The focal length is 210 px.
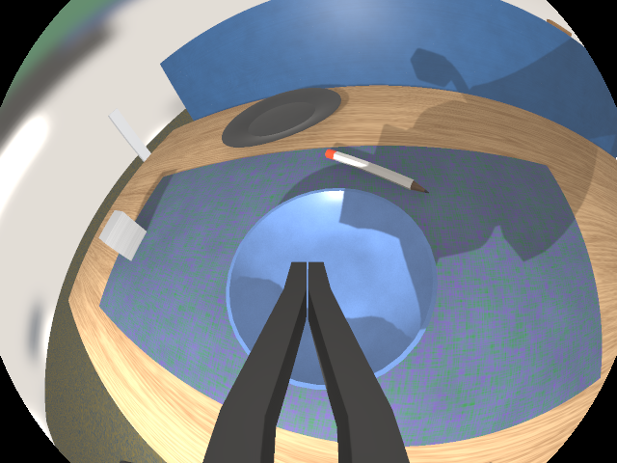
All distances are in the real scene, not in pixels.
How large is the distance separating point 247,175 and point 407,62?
0.458m

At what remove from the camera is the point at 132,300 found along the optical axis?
0.186m

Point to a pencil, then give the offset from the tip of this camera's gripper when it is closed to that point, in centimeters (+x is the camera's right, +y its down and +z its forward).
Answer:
[375,170], offset (6.5, -8.3, 8.0)

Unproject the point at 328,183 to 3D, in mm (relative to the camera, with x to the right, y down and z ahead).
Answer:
(20, -48, 202)

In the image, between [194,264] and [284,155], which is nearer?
[194,264]

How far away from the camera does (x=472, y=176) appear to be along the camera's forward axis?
0.163m

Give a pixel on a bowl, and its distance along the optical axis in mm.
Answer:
[359,267], 143 mm

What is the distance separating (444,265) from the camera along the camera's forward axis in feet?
0.423

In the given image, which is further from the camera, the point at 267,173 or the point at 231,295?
the point at 267,173

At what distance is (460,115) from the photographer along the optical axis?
22.7 centimetres

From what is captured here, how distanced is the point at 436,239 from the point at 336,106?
9.19 inches

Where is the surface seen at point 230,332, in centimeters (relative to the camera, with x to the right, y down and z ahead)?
(-6.1, 8.0, 14.2)

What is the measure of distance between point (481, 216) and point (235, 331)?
0.709 feet

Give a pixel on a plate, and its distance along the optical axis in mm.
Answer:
(281, 117), 314 mm

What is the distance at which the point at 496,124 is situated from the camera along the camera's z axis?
0.657 ft

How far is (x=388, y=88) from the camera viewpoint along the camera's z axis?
31.6cm

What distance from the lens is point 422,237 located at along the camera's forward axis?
119mm

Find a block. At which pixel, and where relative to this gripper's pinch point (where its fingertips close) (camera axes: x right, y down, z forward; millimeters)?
(122, 234), offset (-265, -19, 106)

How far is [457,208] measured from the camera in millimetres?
150

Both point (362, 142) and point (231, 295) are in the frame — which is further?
point (362, 142)

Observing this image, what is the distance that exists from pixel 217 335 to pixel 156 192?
0.311 meters
